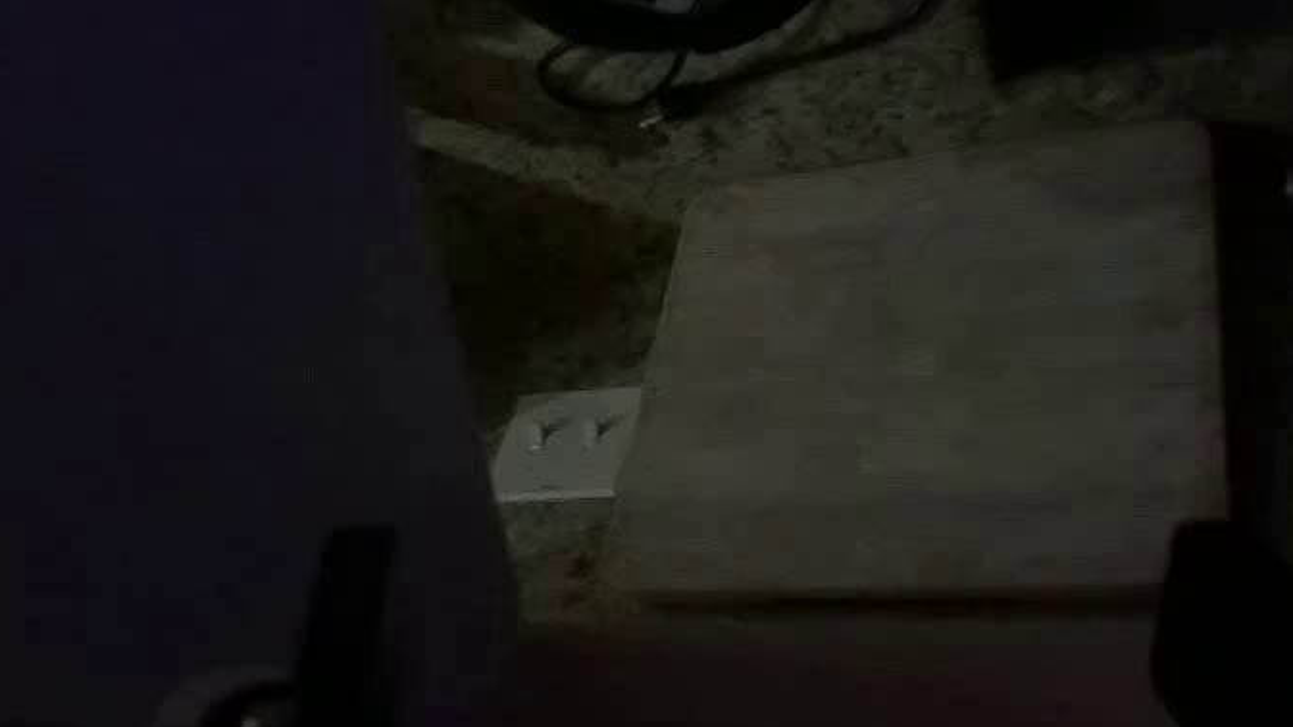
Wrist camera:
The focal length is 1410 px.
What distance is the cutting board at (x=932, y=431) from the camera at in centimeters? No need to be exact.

90 centimetres

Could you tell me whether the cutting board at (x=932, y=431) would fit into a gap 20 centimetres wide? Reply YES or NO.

NO

